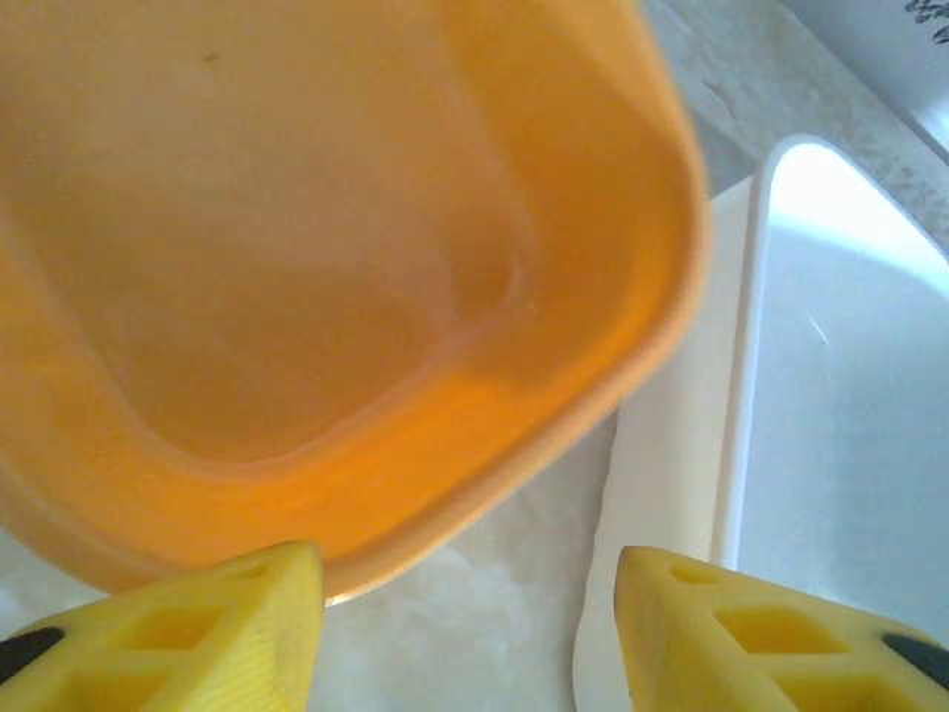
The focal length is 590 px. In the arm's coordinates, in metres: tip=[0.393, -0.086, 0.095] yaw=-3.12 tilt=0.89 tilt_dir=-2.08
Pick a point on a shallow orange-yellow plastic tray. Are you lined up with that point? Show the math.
Shallow orange-yellow plastic tray: pixel (341, 255)
Where the gripper would land if lowered vertically: (377, 562)
Offset right in the image ≈ -0.002 m
Offset up in the image ≈ 0.084 m
Image right, in the arm's axes = (cos(yaw), sin(yaw)) = (cos(-3.12), sin(-3.12)) = (-1.000, -0.022)
Image up, in the arm's axes = (-sin(yaw), cos(yaw)) = (0.022, -1.000)
Move = offset right · image right + offset up · image up = -0.002 · (-1.000, -0.022) + 0.084 · (0.022, -1.000) = (0.004, -0.084) m
New position = tip + move = (0.393, -0.086) + (0.004, -0.084) = (0.397, -0.170) m
Length of the move = √(0.004² + (-0.084)²) = 0.084 m
Lined up (within 0.02 m)? 0.084 ≥ 0.02, so no
